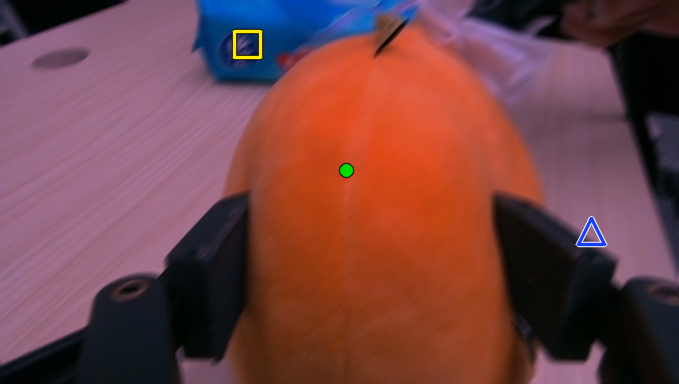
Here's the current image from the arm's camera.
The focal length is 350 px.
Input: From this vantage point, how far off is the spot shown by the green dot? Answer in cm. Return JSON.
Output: {"value_cm": 7}
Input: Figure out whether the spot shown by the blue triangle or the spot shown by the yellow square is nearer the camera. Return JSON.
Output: {"value": "spot shown by the blue triangle"}
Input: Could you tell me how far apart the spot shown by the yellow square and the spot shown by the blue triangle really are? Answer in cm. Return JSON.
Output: {"value_cm": 27}
